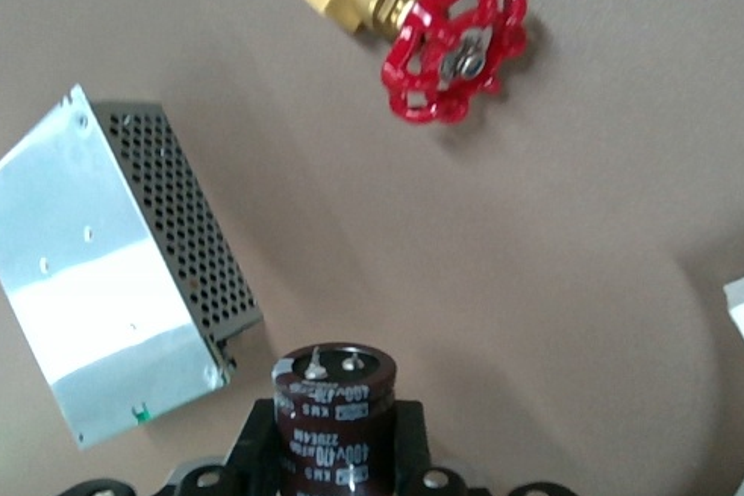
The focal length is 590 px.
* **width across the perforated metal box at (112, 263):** 10.3 centimeters
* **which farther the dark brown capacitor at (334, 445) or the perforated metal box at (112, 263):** the perforated metal box
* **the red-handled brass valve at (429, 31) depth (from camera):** 15.8 centimeters
